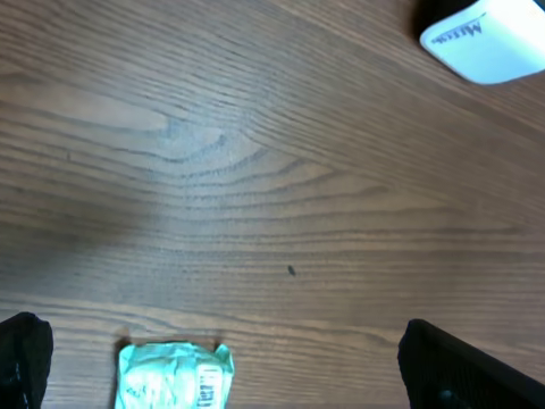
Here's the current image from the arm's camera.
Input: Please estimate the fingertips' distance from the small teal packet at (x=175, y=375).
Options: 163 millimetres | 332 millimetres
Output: 163 millimetres
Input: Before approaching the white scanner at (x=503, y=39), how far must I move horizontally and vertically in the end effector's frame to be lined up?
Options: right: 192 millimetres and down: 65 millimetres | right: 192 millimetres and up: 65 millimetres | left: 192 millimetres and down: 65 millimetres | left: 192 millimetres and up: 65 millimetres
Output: right: 192 millimetres and up: 65 millimetres
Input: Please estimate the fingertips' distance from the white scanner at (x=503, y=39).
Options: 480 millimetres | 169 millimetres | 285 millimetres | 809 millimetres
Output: 285 millimetres
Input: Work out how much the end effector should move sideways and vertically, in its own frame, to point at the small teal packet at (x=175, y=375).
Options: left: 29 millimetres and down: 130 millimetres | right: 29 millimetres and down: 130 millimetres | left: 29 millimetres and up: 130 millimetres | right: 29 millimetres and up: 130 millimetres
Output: left: 29 millimetres and down: 130 millimetres
